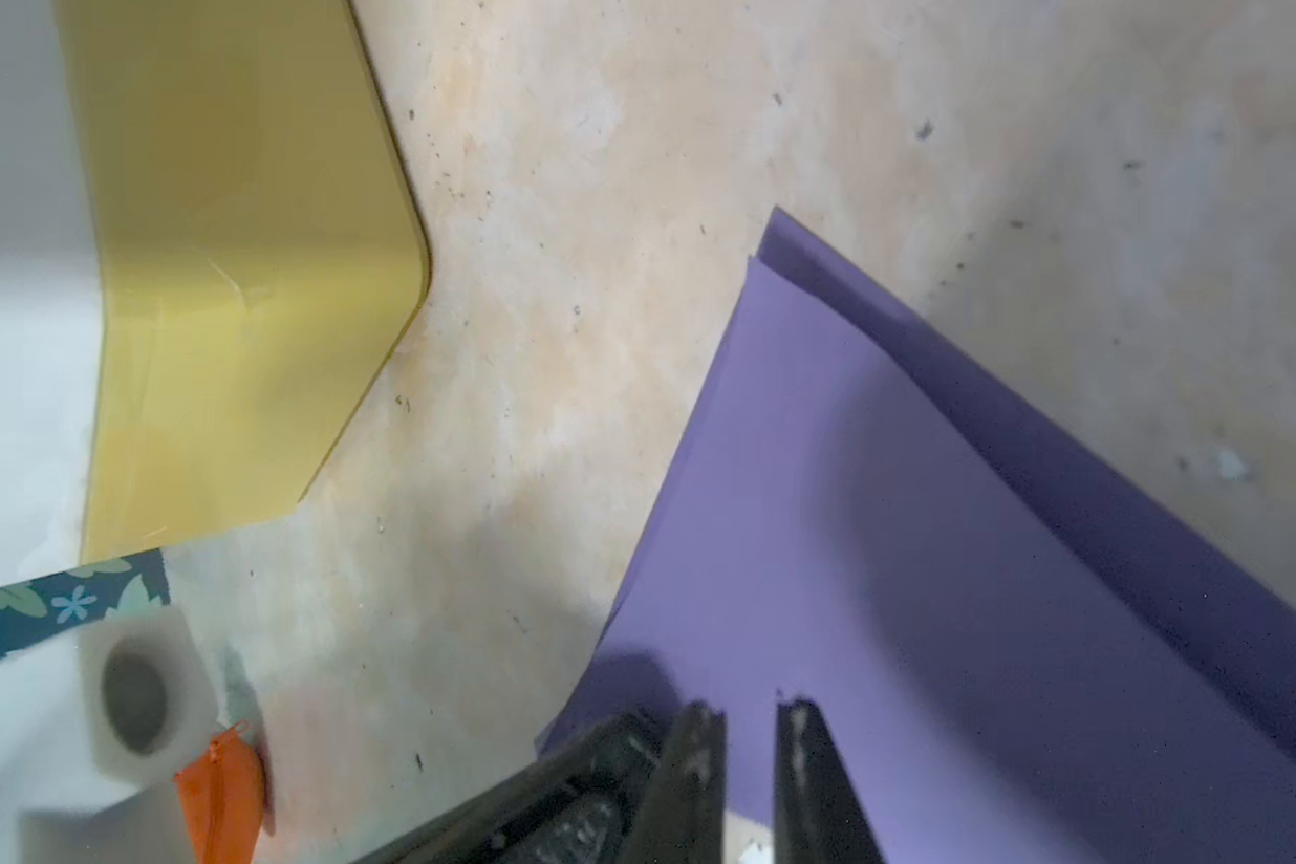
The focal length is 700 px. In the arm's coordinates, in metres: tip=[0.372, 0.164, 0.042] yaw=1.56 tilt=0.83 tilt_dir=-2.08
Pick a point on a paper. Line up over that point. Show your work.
Paper: at (996, 597)
Going straight down, the gripper lands at: (861, 651)
Offset right in the image ≈ 0.022 m
Offset up in the image ≈ 0.016 m
Image right, in the arm's axes = (cos(yaw), sin(yaw)) = (cos(1.56), sin(1.56)) = (0.011, 1.000)
Image up, in the arm's axes = (-sin(yaw), cos(yaw)) = (-1.000, 0.011)
Move = offset right × image right + offset up × image up = 0.022 × (0.011, 1.000) + 0.016 × (-1.000, 0.011) = (-0.016, 0.022) m
New position = tip + move = (0.372, 0.164) + (-0.016, 0.022) = (0.356, 0.186) m
Length of the move = √((-0.016)² + 0.022²) = 0.027 m
Lined up before moving (within 0.02 m)? 0.027 ≥ 0.02, so no
